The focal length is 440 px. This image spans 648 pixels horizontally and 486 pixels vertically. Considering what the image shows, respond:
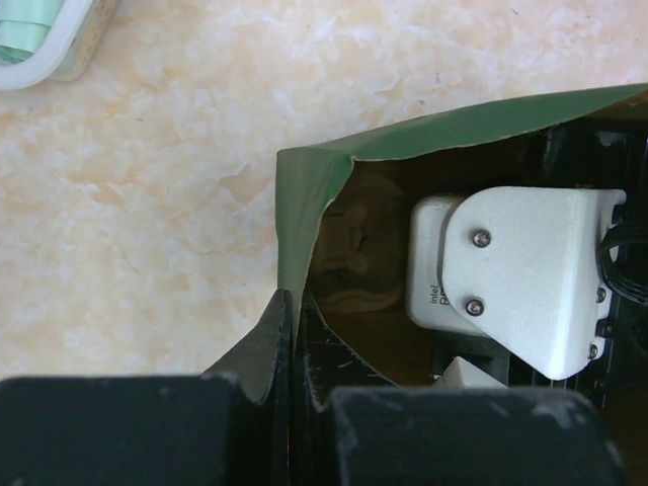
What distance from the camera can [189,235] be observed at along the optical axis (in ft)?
1.165

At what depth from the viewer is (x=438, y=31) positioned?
1.253ft

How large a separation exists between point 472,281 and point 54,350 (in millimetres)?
347

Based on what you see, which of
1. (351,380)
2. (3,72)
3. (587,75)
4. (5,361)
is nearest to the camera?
(351,380)

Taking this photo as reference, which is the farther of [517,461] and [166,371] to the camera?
[166,371]

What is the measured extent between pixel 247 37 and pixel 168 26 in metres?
0.066

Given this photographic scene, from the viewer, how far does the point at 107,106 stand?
347 mm

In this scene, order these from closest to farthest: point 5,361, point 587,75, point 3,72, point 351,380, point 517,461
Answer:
1. point 517,461
2. point 351,380
3. point 3,72
4. point 5,361
5. point 587,75

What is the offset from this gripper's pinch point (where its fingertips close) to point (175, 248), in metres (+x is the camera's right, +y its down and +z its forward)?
(-0.112, -0.015, 0.205)

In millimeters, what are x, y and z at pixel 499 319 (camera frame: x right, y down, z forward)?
(50, 22, 127)

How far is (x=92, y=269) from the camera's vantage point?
1.132ft

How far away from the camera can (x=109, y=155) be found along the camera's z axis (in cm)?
34.7

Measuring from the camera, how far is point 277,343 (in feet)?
0.316

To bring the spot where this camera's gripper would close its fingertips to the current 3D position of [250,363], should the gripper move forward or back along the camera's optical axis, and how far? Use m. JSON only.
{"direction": "back", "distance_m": 0.065}

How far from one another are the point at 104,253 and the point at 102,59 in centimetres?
16.0

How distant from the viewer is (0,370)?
335 millimetres

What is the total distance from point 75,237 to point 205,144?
131 millimetres

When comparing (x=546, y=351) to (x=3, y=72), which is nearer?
(x=546, y=351)

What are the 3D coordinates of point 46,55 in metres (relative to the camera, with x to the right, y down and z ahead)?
(-0.164, -0.111, 0.244)

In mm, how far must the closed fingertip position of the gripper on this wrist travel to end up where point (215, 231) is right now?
225

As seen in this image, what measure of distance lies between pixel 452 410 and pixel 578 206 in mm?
104

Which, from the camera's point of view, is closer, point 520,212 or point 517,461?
point 517,461

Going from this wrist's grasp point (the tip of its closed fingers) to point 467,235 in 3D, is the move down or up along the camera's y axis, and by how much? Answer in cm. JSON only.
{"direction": "up", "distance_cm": 2.2}

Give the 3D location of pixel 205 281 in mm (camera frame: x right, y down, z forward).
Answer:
(-99, 32, 356)

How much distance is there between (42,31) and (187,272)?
0.193m

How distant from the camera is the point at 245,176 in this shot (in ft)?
1.183

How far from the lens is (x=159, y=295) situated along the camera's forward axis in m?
0.352
